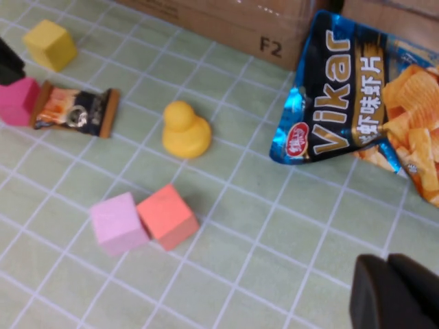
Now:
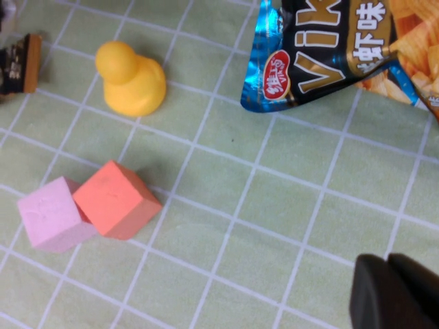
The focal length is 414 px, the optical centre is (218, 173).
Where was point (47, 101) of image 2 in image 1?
[113, 140]
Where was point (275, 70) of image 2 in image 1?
[297, 135]
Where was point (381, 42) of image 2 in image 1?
[377, 122]
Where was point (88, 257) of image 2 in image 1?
[134, 262]
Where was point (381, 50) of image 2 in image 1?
[376, 127]
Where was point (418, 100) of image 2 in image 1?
[399, 168]
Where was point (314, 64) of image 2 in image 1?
[327, 133]
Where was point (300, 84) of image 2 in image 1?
[314, 147]
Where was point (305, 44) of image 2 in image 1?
[321, 119]
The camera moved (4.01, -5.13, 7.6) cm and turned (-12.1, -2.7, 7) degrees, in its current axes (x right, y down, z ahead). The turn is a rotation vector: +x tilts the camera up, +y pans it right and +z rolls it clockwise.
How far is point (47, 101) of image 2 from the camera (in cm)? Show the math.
Same point in image 1: (113, 140)
Lens distortion: small
Without the rotation = (113, 140) rotated by (12.1, 2.7, -7) degrees = (121, 63)
Shift in x = 121 − 47 = 74 px
Pixels from centre = 121 − 218 = -97 px
Depth = (focal length × move right − pixels from centre × move ahead) / shift = (414 × 4.01 − (-97) × 7.6) / 74 = (1660.14 − (-737.2)) / 74 = 2397.34 / 74 = 32.4 cm
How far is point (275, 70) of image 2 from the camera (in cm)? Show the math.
Same point in image 1: (297, 135)
Lens distortion: small
Without the rotation = (297, 135) rotated by (12.1, 2.7, -7) degrees = (310, 32)
Shift in y = 32 − 70 = -38 px
Pixels from centre = 32 − 173 = -141 px
Depth = (focal length × move down − pixels from centre × move ahead) / shift = (414 × (-5.13) − (-141) × 7.6) / (-38) = (-2123.82 − (-1071.6)) / (-38) = -1052.22 / (-38) = 27.7 cm
